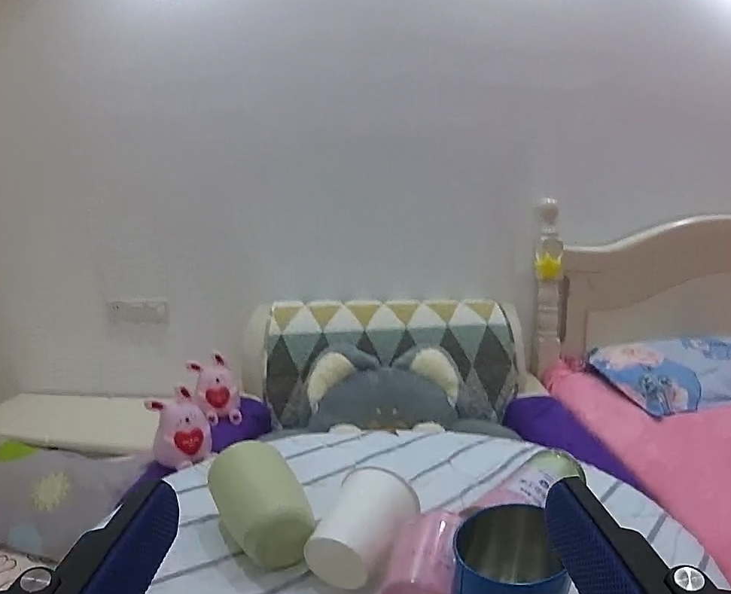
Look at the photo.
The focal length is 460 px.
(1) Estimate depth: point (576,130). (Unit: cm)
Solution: Looks like 125.9 centimetres.
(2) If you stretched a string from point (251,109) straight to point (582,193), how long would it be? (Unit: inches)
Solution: The distance is about 40.3 inches.
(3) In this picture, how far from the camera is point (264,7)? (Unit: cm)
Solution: I'd estimate 124.9 centimetres.
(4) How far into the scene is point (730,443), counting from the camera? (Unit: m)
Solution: I'd estimate 0.721 metres.
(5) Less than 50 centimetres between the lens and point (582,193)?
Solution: no
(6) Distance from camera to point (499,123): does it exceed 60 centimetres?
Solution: yes
